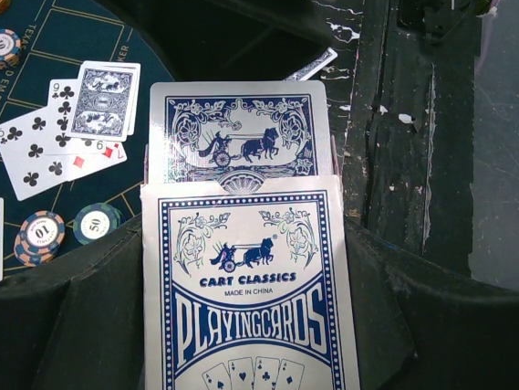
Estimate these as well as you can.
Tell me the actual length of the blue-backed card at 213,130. approx. 0.061 m
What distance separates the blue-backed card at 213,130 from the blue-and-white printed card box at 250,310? approx. 0.059 m
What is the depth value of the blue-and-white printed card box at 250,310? approx. 0.107 m
